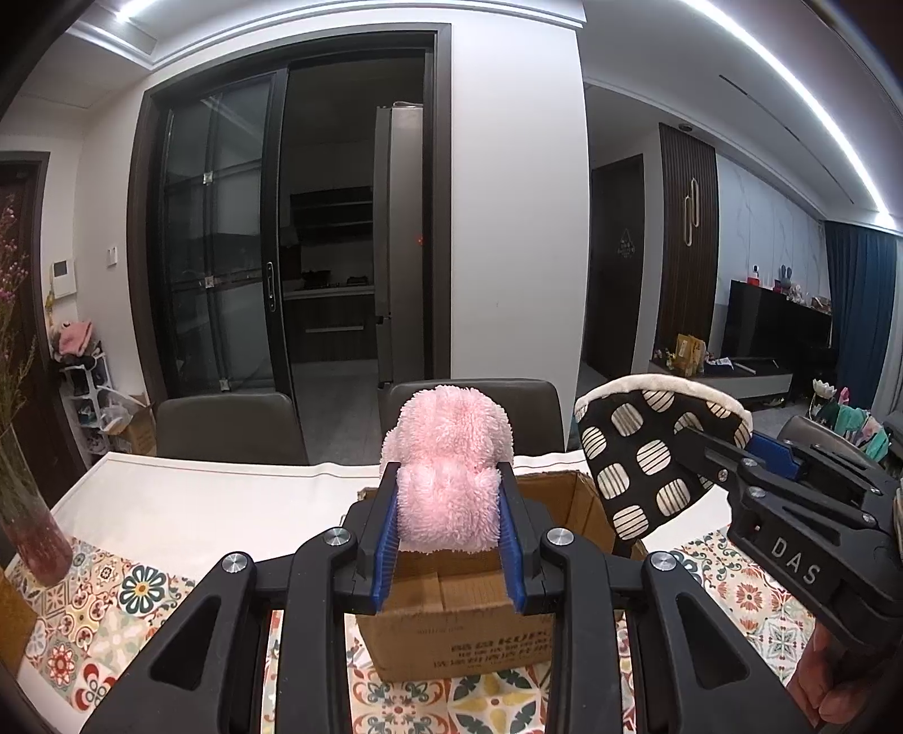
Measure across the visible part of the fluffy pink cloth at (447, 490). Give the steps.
Actual size ≈ 5.3 cm
Endpoints: (447, 385), (447, 550)
Apparent size = 550 - 385 = 165 px
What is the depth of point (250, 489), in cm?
52.2
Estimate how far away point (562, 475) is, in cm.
34.5
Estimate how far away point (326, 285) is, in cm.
319.5
